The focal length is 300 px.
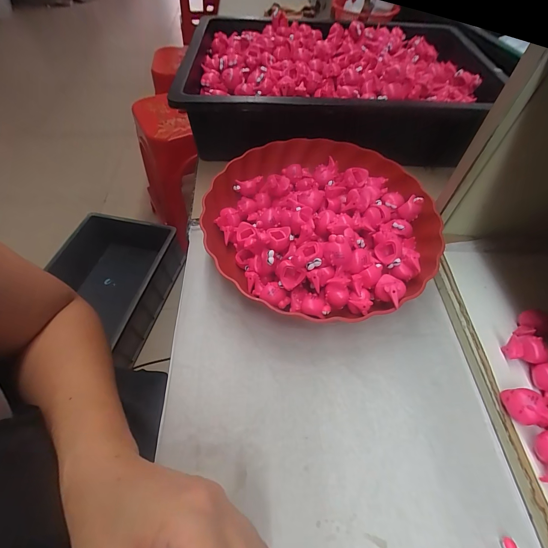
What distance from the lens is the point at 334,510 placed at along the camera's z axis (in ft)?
0.687

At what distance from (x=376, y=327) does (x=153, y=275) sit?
887mm

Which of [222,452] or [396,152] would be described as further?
[396,152]

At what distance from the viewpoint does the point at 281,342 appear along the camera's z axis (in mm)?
280

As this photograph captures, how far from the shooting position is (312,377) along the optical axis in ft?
0.853

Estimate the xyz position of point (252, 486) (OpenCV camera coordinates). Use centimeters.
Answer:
(-1.6, 15.5, 21.5)

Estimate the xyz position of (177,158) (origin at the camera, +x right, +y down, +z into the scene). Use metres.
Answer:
(-0.320, -0.380, 0.989)

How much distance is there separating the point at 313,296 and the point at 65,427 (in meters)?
0.203

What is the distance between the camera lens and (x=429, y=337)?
0.948 ft

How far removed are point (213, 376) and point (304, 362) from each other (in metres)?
0.081

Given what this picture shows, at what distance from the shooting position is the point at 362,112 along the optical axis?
1.205 feet

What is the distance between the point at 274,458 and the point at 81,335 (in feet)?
0.633

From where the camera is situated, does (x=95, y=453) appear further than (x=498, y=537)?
No

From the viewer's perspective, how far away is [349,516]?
8.17 inches

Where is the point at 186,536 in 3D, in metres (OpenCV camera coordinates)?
(-0.038, 0.114, 0.128)

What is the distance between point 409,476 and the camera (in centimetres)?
22.1

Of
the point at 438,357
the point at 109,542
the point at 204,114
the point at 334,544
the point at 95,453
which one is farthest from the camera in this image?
the point at 204,114

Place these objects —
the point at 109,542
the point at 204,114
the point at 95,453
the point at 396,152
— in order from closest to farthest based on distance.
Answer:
1. the point at 109,542
2. the point at 95,453
3. the point at 204,114
4. the point at 396,152

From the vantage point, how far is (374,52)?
0.445 m

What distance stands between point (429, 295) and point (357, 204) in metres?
0.126

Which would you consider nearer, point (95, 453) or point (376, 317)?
point (95, 453)

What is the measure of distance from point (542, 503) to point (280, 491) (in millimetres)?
179

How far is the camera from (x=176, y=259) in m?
1.158
